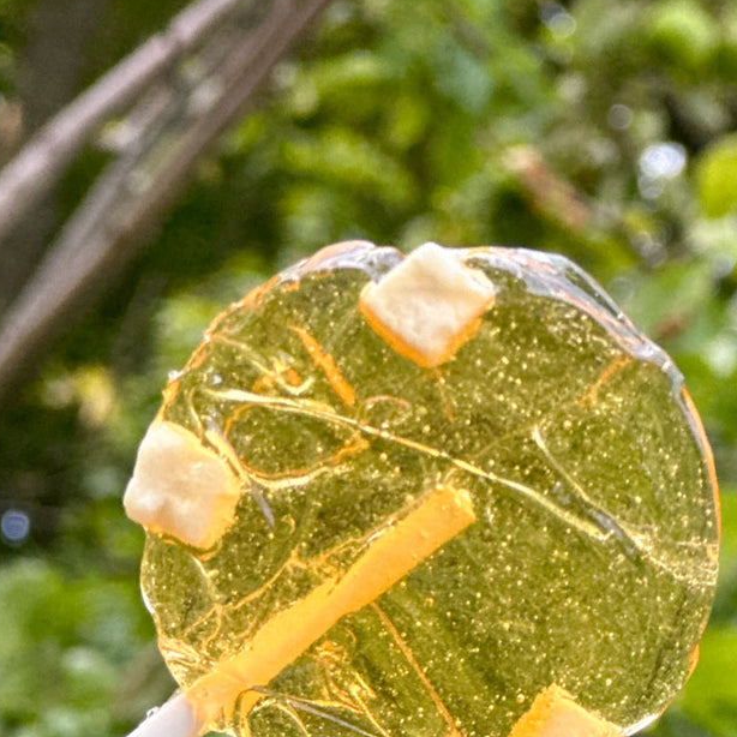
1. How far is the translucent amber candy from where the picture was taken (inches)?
6.9 in.
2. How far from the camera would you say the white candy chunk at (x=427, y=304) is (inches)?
6.8 in.
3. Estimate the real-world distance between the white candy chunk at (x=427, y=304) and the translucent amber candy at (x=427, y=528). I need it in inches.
0.7 in.
